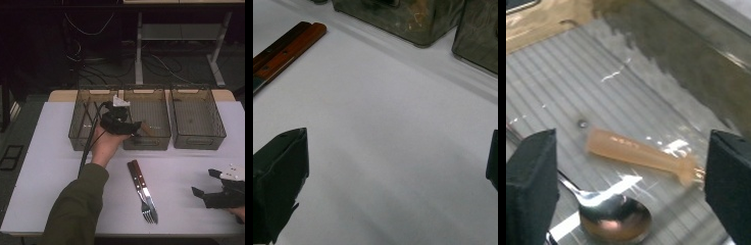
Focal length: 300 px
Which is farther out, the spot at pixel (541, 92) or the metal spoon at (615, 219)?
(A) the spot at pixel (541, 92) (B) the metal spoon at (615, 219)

A

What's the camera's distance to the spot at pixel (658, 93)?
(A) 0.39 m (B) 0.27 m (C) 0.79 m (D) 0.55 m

B

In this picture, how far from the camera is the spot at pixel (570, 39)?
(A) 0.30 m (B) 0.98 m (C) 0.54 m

A

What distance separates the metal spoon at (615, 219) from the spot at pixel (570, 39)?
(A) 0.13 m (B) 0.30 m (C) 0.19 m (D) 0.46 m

C

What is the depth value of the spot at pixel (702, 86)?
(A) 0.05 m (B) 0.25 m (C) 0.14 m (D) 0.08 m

B

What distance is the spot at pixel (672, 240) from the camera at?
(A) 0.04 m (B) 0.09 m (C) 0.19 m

C

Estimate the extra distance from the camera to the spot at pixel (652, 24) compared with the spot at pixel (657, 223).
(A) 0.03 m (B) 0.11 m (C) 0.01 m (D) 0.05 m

D

